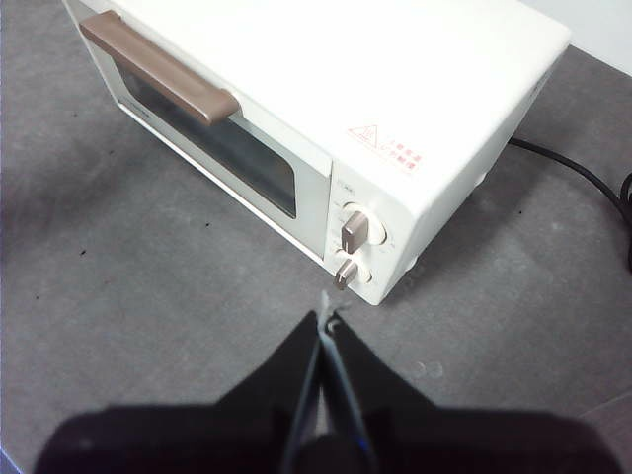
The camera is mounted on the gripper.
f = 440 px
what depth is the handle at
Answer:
29.0 centimetres
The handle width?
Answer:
2.4 centimetres
